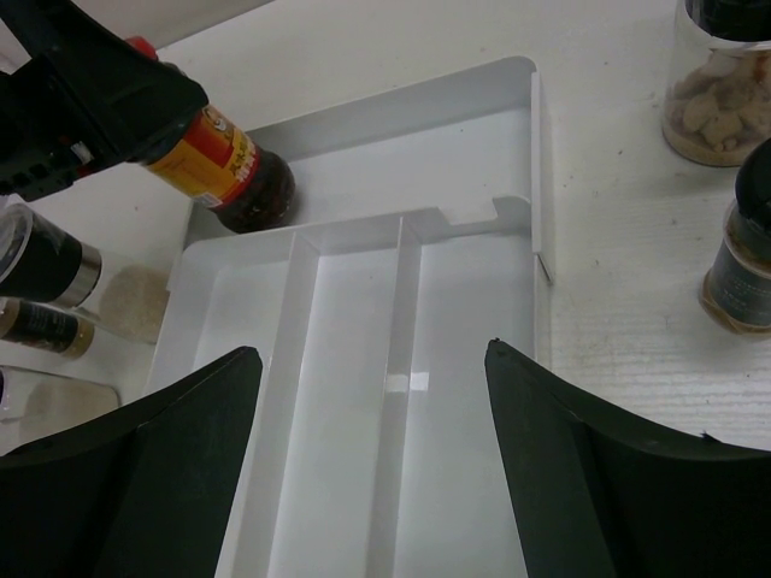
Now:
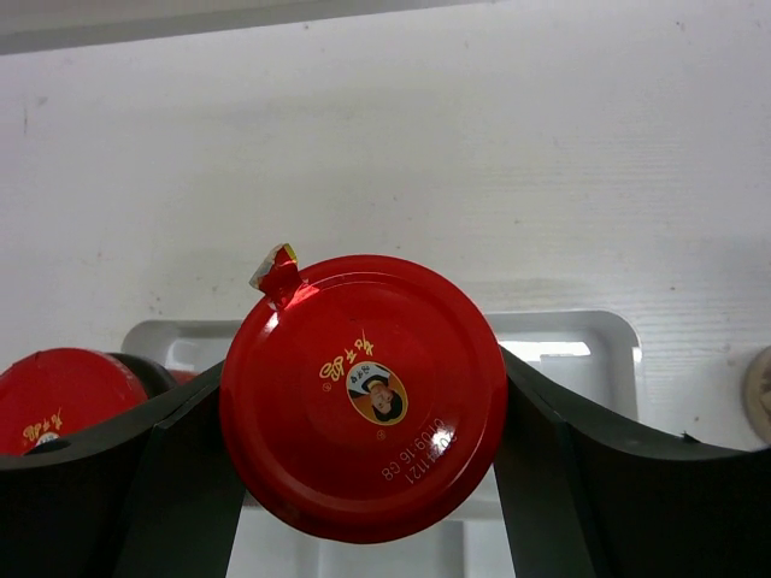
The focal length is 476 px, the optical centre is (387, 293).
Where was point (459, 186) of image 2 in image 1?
[442, 37]
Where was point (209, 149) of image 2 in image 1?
[280, 60]
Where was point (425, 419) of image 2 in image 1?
moved
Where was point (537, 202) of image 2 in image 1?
[499, 32]
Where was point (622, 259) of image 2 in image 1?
[564, 52]
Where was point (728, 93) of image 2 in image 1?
out of view
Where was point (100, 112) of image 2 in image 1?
[220, 57]
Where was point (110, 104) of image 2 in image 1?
[226, 51]
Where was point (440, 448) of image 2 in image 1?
out of view
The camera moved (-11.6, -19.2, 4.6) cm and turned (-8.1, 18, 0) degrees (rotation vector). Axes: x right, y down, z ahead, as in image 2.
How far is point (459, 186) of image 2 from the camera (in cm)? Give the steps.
Same point in image 1: (442, 37)
Lens distortion: small
Corrected for the turn = (442, 37) rotated by (8.1, -18, 0) degrees = (289, -62)
Parallax in y = -62 - 186 = -248 px
Pixels from centre = -62 - 293 = -355 px
Depth = (focal length * move down - pixels from centre * move ahead) / parallax = (476 * (-19.2) - (-355) * 4.6) / (-248) = (-9139.2 - (-1633)) / (-248) = -7506.2 / (-248) = 30.3 cm
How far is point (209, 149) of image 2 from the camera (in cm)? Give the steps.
Same point in image 1: (280, 60)
Lens distortion: small
Corrected for the turn = (280, 60) rotated by (8.1, -18, 0) degrees = (85, -73)
Parallax in y = -73 - 149 = -222 px
Pixels from centre = -73 - 293 = -366 px
Depth = (focal length * move down - pixels from centre * move ahead) / parallax = (476 * (-19.2) - (-366) * 4.6) / (-222) = (-9139.2 - (-1683.6)) / (-222) = -7455.6 / (-222) = 33.6 cm
